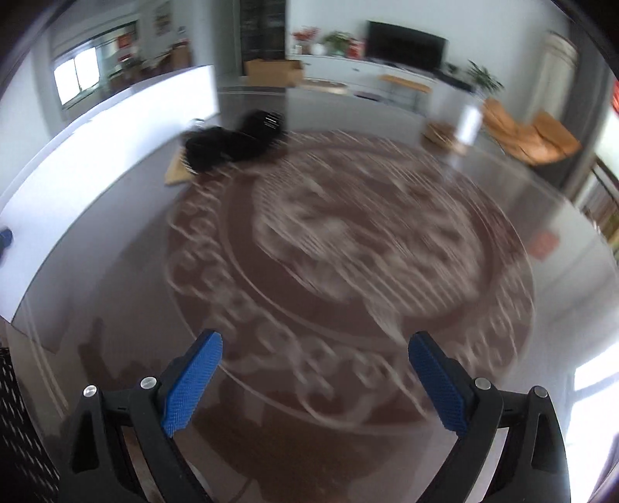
Prompt: What is the true 3D distance from the patterned round mat at (348, 240) to the spot at pixel (196, 429)? In mm, please. No need to be exact. Answer in a sentence.
Response: It comes to 161 mm.

Prompt: Tell me how far into the scene the patterned round mat at (348, 240) sits, measured from the camera. In mm, please. No need to be exact. Answer in a sentence.
Response: Its depth is about 174 mm.

Prompt: Determine whether the spot at pixel (148, 182) is positioned farther from the camera than the spot at pixel (196, 429). Answer yes or no.
Response: Yes.

Prompt: Determine the additional camera distance of the spot at pixel (296, 100) over the spot at pixel (400, 392). In mm, please. No need to be exact. Tell me briefly.
Response: 269 mm, approximately.

Prompt: Can you tell how far the spot at pixel (380, 170) is from the camera? In mm, please. No need to be exact. Tell me briefly.
Response: Depth: 234 mm.

Prompt: In terms of depth, which comes first from the camera: the spot at pixel (233, 421) or the spot at pixel (371, 81)? Answer in a sentence.
Response: The spot at pixel (233, 421) is closer.

